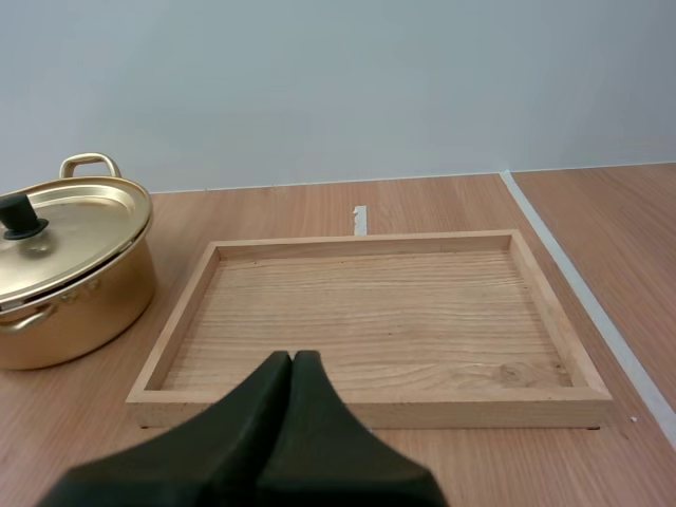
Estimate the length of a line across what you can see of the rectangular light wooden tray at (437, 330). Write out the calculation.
Physical size ≈ 26.0 cm
Edge pixels: (164, 329), (573, 329)
Size in pixels = 573 - 164 = 409 px
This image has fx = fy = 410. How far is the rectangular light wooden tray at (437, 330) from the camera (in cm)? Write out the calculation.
Depth = focal length × physical size / size in pixels = 410 × 26.0 / 409 = 26.1 cm
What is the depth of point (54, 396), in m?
0.27
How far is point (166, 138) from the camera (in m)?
0.45
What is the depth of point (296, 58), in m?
0.39
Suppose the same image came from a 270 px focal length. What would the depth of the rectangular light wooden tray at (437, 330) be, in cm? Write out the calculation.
Depth = focal length × physical size / size in pixels = 270 × 26.0 / 409 = 17.2 cm
